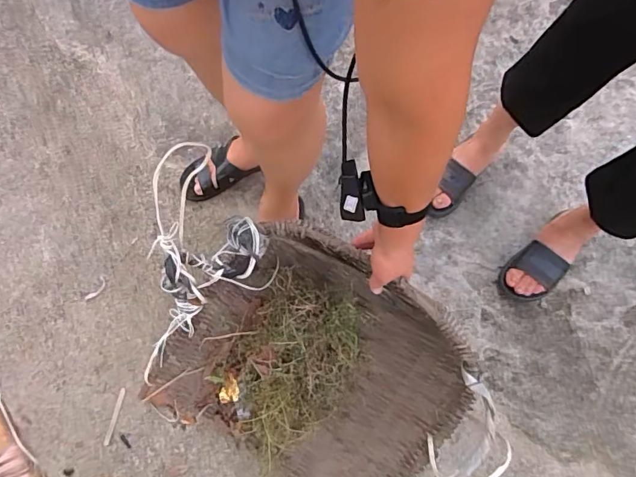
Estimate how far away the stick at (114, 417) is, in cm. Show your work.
Edge pixels: (124, 387), (106, 447)
True span ≈ 12.6 cm
Span in pixels = √((124 − 106)² + (447 − 387)²) = 63 px
Focal length ≈ 460 px
Depth = focal length × true span ÷ span in pixels = 460 × 12.6 ÷ 63 = 92.0 cm
